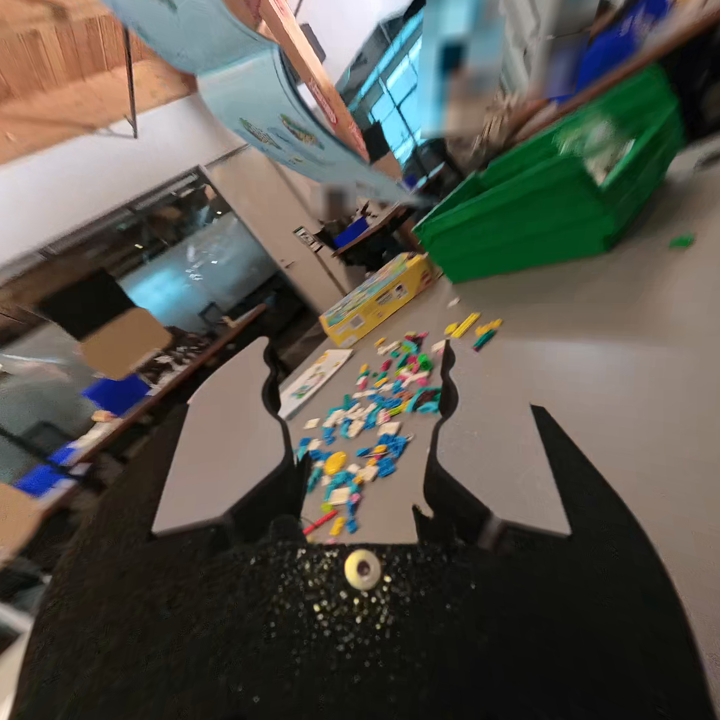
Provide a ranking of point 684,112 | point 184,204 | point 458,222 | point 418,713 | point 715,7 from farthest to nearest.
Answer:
point 184,204 > point 684,112 > point 715,7 > point 458,222 > point 418,713

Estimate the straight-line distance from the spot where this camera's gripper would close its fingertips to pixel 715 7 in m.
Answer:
1.779

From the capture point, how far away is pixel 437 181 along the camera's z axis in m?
2.579

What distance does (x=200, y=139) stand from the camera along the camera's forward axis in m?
3.691

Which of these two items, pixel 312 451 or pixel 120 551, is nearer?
pixel 120 551

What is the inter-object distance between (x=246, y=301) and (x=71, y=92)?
249.9cm

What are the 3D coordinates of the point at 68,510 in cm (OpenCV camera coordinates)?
(-134.8, 69.8, 139.6)

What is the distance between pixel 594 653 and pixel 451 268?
580 millimetres

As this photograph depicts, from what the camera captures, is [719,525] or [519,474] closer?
[519,474]

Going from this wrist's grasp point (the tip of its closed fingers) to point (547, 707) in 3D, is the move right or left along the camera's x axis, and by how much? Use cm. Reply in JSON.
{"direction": "right", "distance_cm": 2.3}

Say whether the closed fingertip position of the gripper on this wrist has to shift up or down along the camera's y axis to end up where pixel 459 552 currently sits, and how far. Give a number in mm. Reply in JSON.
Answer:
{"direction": "down", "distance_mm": 42}

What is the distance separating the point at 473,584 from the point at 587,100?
1.787 meters

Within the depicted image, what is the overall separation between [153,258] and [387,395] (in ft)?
13.239

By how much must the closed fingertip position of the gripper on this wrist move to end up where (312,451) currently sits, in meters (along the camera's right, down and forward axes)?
(-0.065, 0.134, 0.270)

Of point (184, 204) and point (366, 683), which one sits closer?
point (366, 683)

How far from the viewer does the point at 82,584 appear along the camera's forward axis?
5.1cm

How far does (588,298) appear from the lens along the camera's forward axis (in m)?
0.330

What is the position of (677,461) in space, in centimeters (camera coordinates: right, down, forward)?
(18.8, 6.0, 17.8)

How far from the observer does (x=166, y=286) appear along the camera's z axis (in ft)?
11.507

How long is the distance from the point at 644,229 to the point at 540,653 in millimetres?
490

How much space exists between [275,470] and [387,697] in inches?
1.69

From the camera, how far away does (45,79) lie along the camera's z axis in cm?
276.6

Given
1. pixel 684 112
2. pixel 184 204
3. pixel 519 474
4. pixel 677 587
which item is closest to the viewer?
pixel 519 474

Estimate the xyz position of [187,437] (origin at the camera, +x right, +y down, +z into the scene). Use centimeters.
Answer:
(-4.4, 2.0, 7.8)

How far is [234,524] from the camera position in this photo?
2.44 inches

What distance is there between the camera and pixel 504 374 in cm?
31.9

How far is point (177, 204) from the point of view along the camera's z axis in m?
3.588
